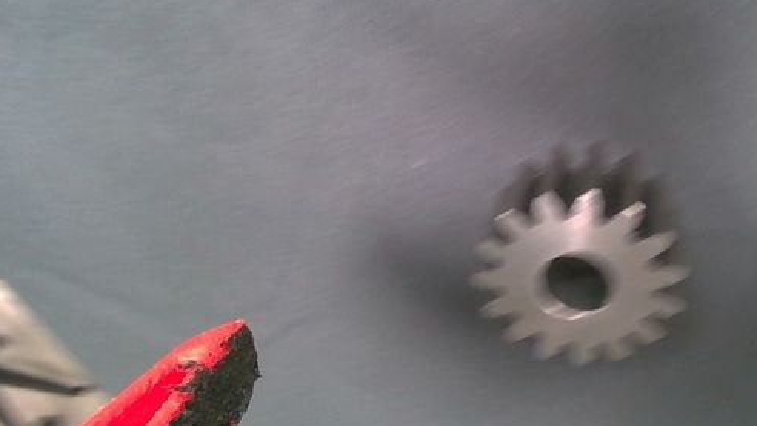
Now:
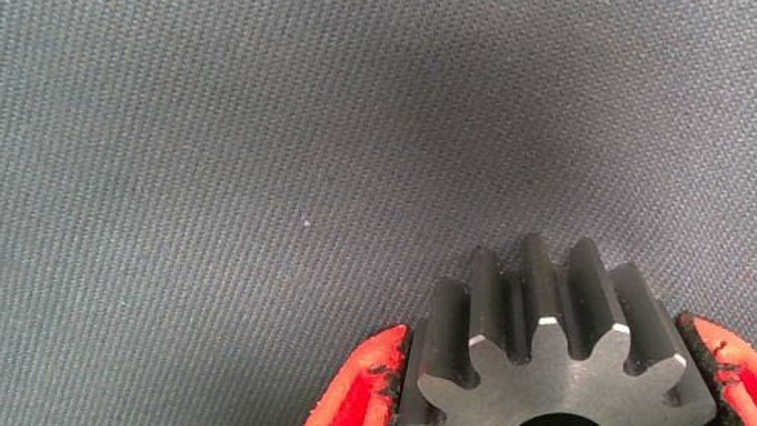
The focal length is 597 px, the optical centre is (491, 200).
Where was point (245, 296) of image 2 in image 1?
[388, 215]
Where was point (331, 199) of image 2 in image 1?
[423, 143]
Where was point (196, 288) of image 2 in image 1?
[359, 214]
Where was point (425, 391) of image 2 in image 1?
[484, 248]
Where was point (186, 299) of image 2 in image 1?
[355, 222]
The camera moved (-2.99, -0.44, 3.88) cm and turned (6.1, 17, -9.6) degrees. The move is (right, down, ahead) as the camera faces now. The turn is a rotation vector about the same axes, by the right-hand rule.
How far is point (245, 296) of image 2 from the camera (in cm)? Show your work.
Match in image 1: (388, 215)
Lens distortion: small
Corrected for the turn = (388, 215) rotated by (-6.1, -17, 9.6) degrees = (182, 249)
Parallax in x = 182 - 245 = -63 px
Pixels from centre = 182 - 491 = -309 px
Depth = (focal length × move right - pixels from centre × move ahead) / parallax = (597 × (-2.99) - (-309) × 3.88) / (-63) = (-1785.03 - (-1198.92)) / (-63) = -586.11 / (-63) = 9.3 cm
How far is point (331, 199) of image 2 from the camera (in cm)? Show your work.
Match in image 1: (423, 143)
Lens distortion: small
Corrected for the turn = (423, 143) rotated by (-6.1, -17, 9.6) degrees = (239, 178)
Parallax in x = 239 - 331 = -92 px
Pixels from centre = 239 - 491 = -252 px
Depth = (focal length × move right - pixels from centre × move ahead) / parallax = (597 × (-2.99) - (-252) × 3.88) / (-92) = (-1785.03 - (-977.76)) / (-92) = -807.27 / (-92) = 8.8 cm
